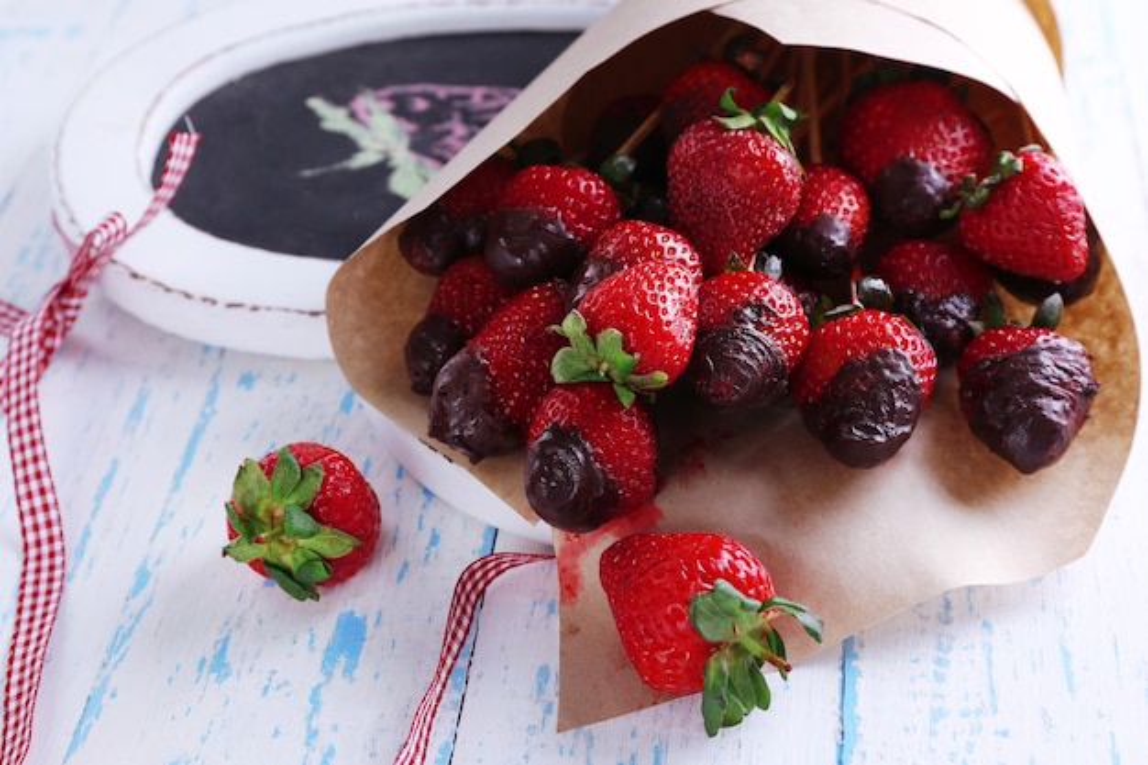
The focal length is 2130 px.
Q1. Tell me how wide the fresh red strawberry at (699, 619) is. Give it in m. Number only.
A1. 0.032

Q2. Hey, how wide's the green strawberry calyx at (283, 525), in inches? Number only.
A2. 1.3

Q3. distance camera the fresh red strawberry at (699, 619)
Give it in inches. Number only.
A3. 16.0

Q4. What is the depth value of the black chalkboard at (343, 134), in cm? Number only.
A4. 58.7

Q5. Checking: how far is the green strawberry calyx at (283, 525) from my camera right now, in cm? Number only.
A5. 44.8

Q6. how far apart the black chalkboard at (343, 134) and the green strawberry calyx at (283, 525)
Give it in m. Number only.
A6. 0.170

